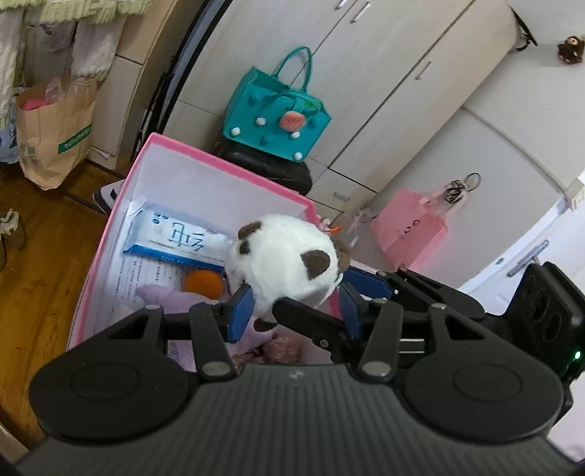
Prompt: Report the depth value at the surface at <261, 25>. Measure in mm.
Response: 691 mm from the camera.

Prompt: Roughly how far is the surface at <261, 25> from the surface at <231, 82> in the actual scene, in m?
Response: They're about 0.224 m apart.

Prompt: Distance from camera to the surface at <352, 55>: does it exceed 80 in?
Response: No

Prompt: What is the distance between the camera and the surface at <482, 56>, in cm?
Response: It's roughly 81.4 cm from the lens.

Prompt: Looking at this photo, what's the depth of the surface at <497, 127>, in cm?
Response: Roughly 86.3 cm.

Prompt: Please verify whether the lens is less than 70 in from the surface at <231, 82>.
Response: Yes

